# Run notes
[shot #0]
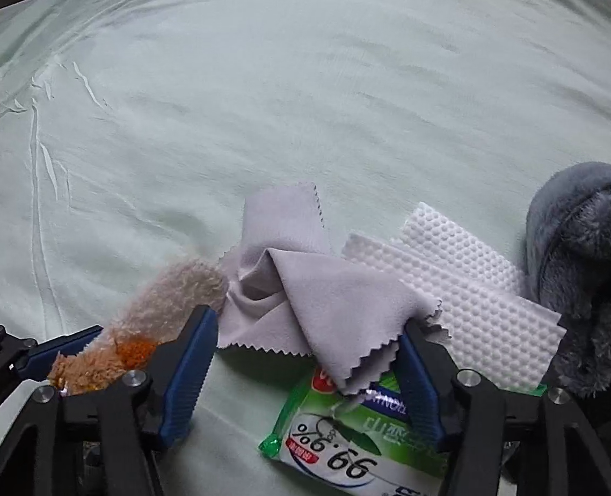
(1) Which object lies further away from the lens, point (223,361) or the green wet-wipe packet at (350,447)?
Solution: point (223,361)
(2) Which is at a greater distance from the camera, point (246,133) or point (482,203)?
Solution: point (246,133)
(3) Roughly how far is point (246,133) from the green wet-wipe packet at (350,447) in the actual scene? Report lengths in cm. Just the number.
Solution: 17.3
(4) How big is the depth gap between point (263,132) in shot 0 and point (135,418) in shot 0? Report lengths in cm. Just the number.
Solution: 12.5
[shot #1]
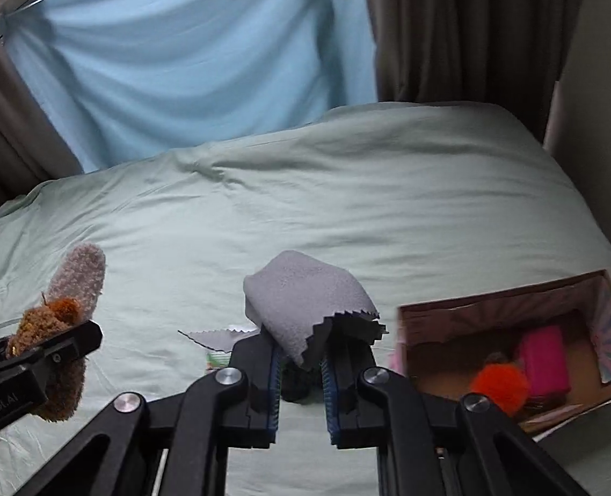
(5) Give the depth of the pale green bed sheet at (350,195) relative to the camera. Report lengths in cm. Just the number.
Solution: 62.8
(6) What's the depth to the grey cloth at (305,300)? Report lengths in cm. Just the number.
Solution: 10.3
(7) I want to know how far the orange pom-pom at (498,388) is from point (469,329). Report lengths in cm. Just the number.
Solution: 9.9
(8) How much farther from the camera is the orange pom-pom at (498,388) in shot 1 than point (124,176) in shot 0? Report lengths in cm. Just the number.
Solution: 11.8
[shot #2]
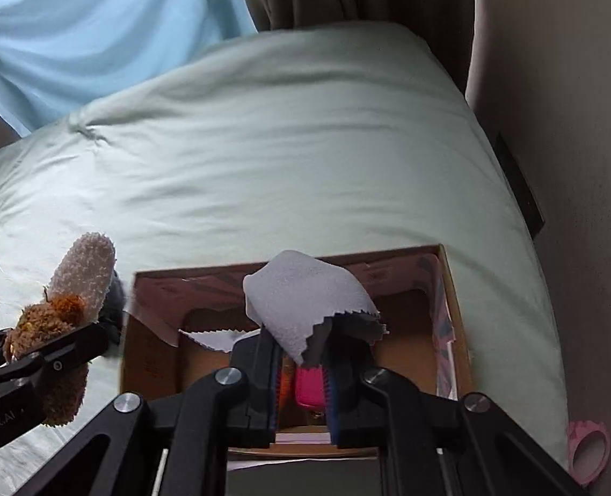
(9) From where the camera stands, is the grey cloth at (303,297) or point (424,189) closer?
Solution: grey cloth at (303,297)
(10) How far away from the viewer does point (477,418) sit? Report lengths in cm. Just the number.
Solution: 5.9
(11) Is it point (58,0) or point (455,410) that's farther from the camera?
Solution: point (58,0)
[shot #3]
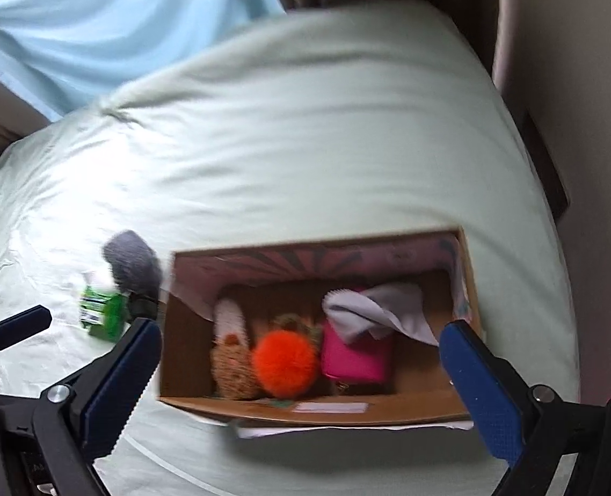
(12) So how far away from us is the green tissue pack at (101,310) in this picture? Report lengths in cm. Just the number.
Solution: 44.9
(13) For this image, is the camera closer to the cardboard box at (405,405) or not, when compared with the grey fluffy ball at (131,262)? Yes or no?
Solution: Yes
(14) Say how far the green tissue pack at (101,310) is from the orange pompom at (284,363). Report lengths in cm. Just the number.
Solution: 32.8
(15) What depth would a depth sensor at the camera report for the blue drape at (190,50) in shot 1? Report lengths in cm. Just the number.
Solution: 84.2
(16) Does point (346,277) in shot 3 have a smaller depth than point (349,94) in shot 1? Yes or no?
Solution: Yes
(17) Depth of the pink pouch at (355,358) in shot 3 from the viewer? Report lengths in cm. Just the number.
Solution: 32.2
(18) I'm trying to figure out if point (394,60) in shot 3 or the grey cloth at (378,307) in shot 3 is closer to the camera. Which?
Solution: grey cloth at (378,307) in shot 3
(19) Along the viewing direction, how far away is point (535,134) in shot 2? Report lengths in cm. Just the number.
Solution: 52.0
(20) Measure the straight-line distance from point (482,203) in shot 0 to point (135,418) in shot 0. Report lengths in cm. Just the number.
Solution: 16.8
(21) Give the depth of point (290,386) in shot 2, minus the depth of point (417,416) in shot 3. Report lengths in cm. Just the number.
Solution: 7.7
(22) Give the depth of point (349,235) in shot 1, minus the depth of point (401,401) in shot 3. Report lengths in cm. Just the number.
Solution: 27.6
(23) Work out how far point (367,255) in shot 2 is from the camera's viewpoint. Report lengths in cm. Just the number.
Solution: 28.9
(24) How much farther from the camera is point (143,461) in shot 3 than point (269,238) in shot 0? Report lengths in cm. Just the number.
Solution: 22.5
